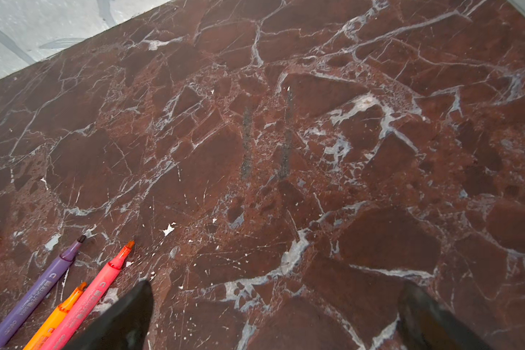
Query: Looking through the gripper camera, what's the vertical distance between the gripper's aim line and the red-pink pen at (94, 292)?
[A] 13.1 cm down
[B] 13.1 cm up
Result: A
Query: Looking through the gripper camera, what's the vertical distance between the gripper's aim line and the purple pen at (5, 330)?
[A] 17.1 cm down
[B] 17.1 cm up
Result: A
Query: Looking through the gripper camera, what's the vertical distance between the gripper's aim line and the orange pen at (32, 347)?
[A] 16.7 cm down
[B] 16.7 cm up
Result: A
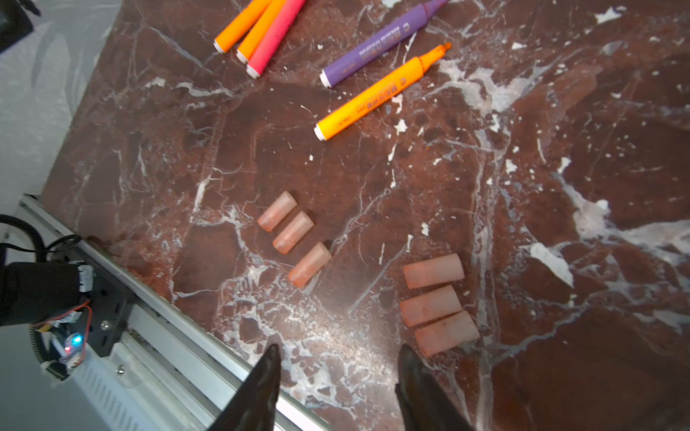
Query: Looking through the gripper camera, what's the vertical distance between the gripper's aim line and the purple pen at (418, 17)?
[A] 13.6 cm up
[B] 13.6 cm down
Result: A
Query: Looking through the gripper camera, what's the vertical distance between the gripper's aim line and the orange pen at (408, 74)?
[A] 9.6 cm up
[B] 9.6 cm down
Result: A
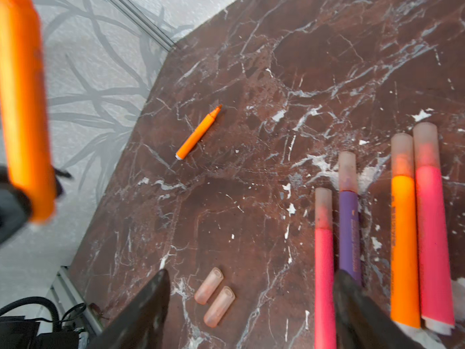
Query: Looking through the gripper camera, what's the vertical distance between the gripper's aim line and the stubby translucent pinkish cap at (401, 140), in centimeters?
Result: 1.1 cm up
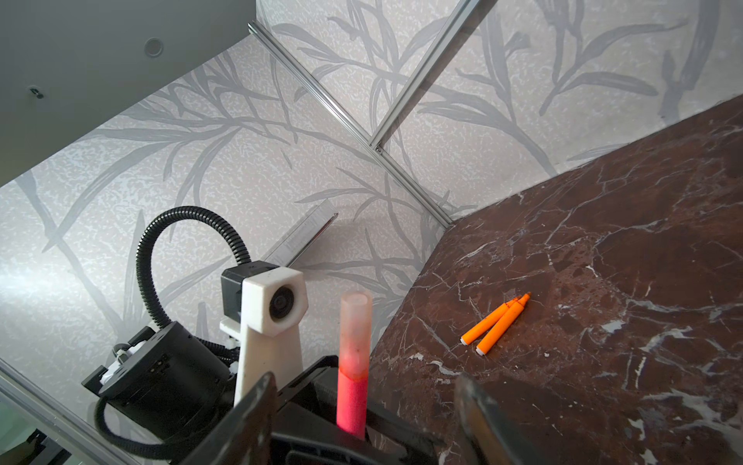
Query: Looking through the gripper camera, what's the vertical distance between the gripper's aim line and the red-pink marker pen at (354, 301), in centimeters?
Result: 1.1 cm up
